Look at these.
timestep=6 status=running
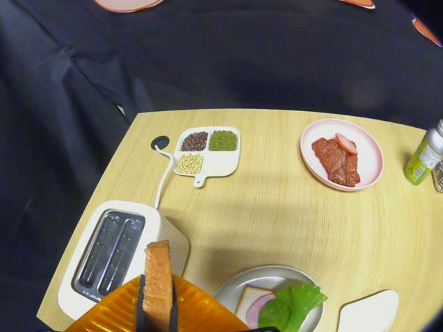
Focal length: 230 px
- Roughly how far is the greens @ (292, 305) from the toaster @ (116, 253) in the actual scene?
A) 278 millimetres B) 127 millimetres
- A) 278 millimetres
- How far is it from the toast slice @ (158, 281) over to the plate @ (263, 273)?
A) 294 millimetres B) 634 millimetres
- A) 294 millimetres
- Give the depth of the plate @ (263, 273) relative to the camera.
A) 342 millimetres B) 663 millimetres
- A) 342 millimetres
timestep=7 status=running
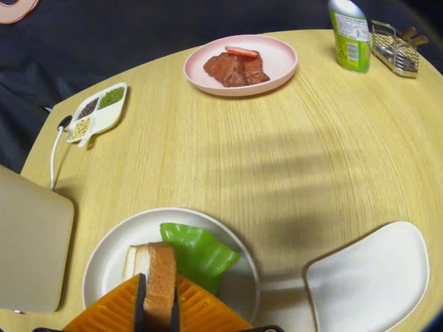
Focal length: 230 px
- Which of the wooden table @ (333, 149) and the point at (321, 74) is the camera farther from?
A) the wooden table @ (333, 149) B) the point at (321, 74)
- B) the point at (321, 74)
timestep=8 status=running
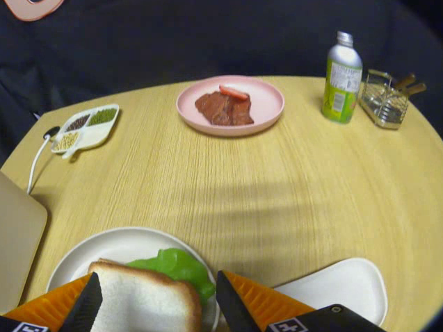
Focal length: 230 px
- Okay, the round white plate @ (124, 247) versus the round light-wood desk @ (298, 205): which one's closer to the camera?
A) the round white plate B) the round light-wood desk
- A) the round white plate
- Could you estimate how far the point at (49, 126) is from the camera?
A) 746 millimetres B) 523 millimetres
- B) 523 millimetres
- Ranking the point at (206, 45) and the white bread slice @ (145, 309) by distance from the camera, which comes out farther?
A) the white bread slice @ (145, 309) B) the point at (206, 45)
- B) the point at (206, 45)
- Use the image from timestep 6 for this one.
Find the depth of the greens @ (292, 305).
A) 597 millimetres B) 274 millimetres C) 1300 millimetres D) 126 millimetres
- B) 274 millimetres
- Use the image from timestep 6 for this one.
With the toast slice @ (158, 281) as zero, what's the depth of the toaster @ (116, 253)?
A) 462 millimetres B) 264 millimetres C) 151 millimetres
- C) 151 millimetres
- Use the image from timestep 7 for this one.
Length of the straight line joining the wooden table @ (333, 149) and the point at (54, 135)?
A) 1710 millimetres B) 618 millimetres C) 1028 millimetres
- B) 618 millimetres
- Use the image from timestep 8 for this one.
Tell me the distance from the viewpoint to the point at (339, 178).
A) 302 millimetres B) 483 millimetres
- A) 302 millimetres
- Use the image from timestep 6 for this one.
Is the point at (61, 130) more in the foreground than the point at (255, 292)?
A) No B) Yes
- A) No
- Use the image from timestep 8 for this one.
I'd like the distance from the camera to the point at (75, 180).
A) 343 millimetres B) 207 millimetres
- A) 343 millimetres
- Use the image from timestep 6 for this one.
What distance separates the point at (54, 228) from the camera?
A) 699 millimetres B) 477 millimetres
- A) 699 millimetres
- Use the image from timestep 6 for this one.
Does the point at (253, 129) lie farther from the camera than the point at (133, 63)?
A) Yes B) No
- B) No
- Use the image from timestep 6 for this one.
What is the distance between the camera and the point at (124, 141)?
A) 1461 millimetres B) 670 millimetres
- B) 670 millimetres
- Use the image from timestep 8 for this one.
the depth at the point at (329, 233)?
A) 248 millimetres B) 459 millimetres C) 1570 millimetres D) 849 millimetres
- A) 248 millimetres
